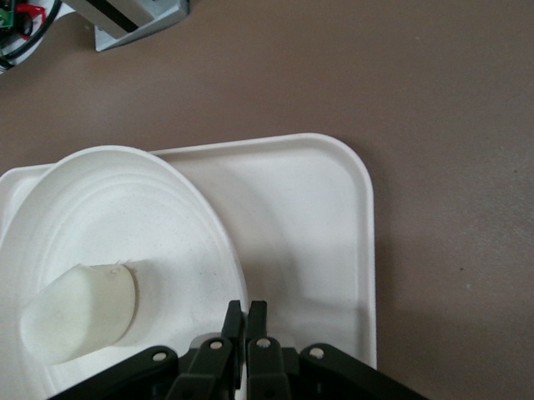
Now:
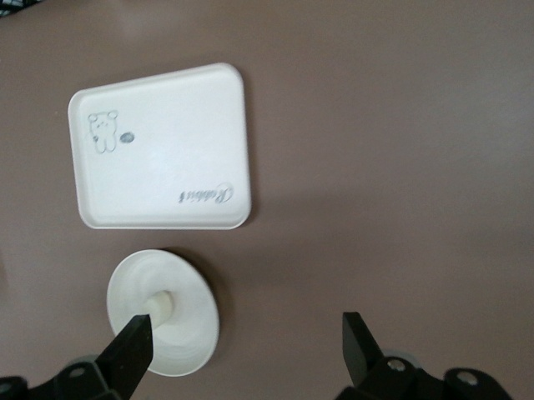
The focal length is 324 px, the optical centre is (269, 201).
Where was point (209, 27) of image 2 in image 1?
[257, 116]
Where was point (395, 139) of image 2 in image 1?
out of view
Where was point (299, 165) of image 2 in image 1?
out of view
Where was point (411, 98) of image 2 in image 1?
out of view
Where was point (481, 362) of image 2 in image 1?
out of view
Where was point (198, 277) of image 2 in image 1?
out of view
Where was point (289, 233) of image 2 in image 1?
out of view
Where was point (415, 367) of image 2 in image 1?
on the gripper
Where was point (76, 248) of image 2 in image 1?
out of view
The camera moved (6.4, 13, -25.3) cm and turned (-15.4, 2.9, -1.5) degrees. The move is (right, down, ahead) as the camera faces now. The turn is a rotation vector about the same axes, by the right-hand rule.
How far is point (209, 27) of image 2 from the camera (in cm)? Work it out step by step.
In image 1: (257, 116)
Lens distortion: small
Without the rotation = (257, 116) rotated by (15.4, -2.9, 1.5) degrees = (242, 12)
Parallax in x = 242 - 209 = 33 px
Pixels from centre = 242 - 269 = -27 px
Depth = (focal length * move right - pixels from centre * move ahead) / parallax = (324 * 6.4 - (-27) * (-25.3)) / 33 = (2073.6 - 683.1) / 33 = 1390.5 / 33 = 42.1 cm
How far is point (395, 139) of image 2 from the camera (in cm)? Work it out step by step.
In image 1: out of view, so can't triangulate
Estimated depth: about 36.7 cm
